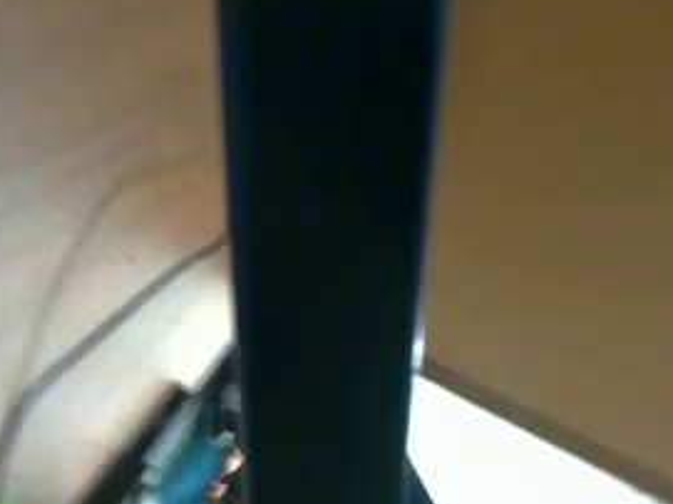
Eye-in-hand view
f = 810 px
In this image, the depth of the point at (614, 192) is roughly 0.893 m.
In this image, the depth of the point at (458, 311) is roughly 1.008 m.
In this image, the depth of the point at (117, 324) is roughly 0.521 m.
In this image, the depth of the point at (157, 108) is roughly 0.433 m.
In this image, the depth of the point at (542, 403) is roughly 1.008 m.
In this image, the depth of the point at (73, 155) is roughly 0.363 m.
